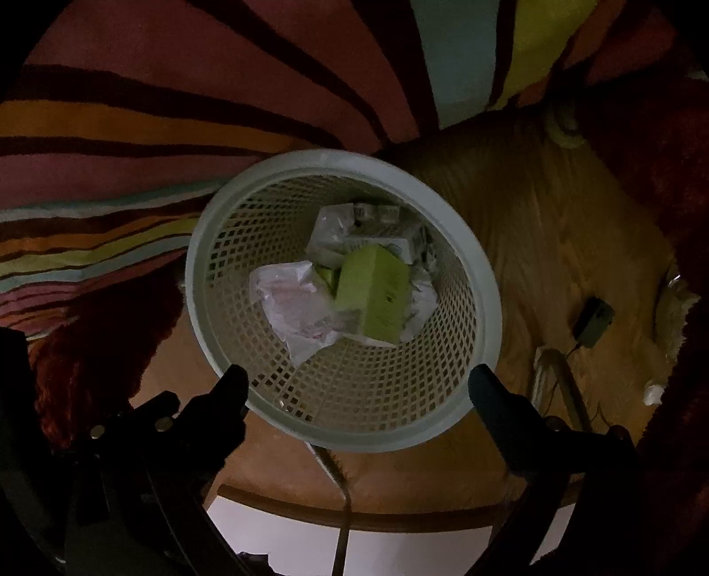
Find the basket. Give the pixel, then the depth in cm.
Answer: (x=283, y=177), 14.7cm
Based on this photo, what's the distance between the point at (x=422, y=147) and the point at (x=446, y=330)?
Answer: Roughly 24.5cm in a straight line.
